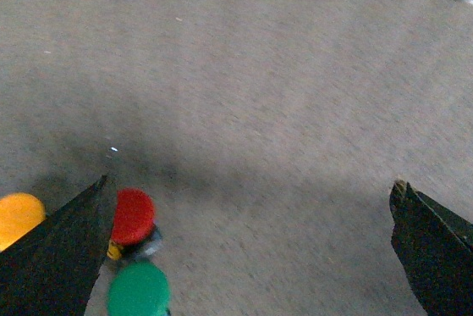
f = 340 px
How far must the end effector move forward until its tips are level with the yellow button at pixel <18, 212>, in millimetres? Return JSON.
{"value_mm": 83}

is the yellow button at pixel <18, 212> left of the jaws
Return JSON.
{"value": true}

